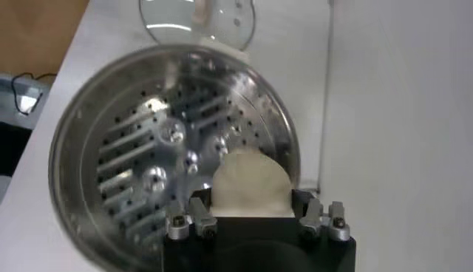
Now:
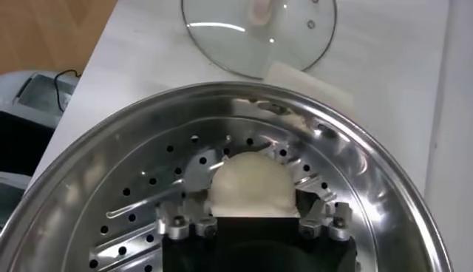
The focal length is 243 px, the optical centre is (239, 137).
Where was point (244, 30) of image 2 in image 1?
[190, 29]
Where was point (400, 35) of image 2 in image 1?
[300, 31]
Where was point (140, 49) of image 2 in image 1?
[109, 42]
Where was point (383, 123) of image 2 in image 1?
[292, 90]
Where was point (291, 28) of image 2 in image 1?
[223, 26]
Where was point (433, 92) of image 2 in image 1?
[324, 68]
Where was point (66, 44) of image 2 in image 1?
[17, 50]
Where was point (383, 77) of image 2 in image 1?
[291, 59]
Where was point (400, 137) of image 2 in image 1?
[304, 99]
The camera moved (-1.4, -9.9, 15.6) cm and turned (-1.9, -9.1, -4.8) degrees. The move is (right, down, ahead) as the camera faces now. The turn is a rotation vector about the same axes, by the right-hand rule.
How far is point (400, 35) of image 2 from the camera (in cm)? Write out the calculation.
Same point in image 1: (300, 31)
Lens distortion: small
With the camera's turn undone = (300, 31) rotated by (1.9, 9.1, 4.8) degrees = (354, 22)
Shift in x = 354 - 400 = -46 px
Pixels from centre = 354 - 239 = 115 px
Depth = (focal length × move right - pixels from centre × move ahead) / shift = (243 × (-1.4) - 115 × 15.6) / (-46) = (-340.2 - 1794) / (-46) = -2134.2 / (-46) = 46.4 cm
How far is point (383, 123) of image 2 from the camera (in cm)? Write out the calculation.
Same point in image 1: (292, 90)
Lens distortion: small
With the camera's turn undone = (292, 90) rotated by (1.9, 9.1, 4.8) degrees = (339, 86)
Shift in x = 339 - 383 = -44 px
Pixels from centre = 339 - 239 = 100 px
Depth = (focal length × move right - pixels from centre × move ahead) / shift = (243 × (-1.4) - 100 × 15.6) / (-44) = (-340.2 - 1560) / (-44) = -1900.2 / (-44) = 43.2 cm
